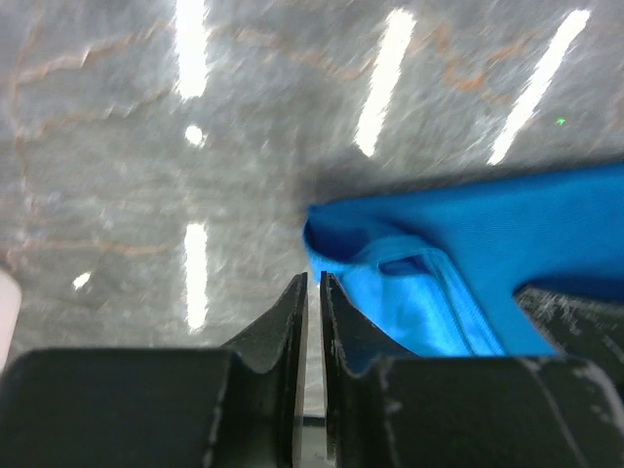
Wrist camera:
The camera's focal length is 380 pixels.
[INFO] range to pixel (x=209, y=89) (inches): 5.9
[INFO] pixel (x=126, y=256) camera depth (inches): 8.1
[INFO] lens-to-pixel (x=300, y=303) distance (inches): 4.6
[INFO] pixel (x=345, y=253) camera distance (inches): 7.7
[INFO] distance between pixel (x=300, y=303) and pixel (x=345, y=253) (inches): 3.1
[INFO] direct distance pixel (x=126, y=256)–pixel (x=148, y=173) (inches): 2.3
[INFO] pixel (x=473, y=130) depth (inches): 6.5
